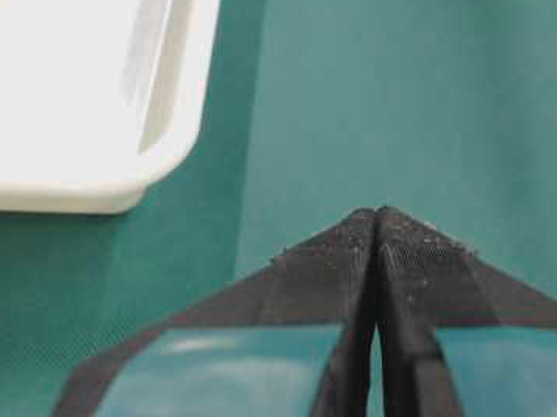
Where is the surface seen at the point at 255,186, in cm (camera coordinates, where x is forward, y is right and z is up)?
(36.3, -0.8, 0.8)

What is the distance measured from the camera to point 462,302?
10.6 centimetres

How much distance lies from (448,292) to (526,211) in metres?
0.255

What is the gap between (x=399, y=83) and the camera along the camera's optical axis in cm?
40.0

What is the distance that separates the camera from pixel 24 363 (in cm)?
31.3

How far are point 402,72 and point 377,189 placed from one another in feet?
0.221

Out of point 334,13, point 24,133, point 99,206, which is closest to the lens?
point 99,206

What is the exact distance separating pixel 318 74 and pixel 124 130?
0.082 metres

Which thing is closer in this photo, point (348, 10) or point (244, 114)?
point (244, 114)

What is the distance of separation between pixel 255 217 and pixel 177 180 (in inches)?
1.34

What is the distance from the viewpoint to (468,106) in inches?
15.41

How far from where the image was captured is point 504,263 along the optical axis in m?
0.338

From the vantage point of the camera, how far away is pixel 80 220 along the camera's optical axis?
0.352 meters

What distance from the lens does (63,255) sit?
0.343 metres

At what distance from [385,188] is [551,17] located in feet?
0.427

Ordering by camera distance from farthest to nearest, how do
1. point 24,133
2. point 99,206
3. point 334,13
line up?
1. point 334,13
2. point 24,133
3. point 99,206

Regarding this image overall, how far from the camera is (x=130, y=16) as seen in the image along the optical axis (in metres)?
0.427

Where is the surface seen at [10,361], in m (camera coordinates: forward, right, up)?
(0.314, -0.083, -0.047)

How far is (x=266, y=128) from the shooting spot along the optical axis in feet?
1.257

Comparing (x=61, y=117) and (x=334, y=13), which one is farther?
(x=334, y=13)

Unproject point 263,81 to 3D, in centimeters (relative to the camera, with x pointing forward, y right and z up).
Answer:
(40.1, -0.6, 5.1)

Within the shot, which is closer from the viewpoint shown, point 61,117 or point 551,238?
point 551,238
